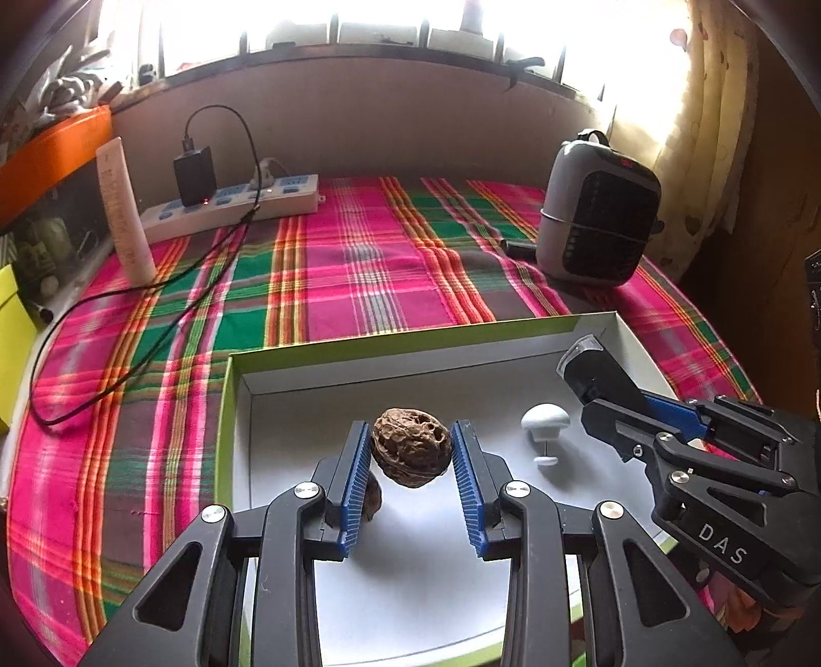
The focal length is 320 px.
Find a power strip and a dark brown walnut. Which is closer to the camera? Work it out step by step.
Power strip: at (292, 195), depth ≈ 29.5 cm
Dark brown walnut: at (411, 445), depth ≈ 10.2 cm
Compare the depths: 10.2 < 29.5
Closer to the camera: dark brown walnut
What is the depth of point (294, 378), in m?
0.156
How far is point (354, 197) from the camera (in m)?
0.354
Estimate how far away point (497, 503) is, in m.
0.073
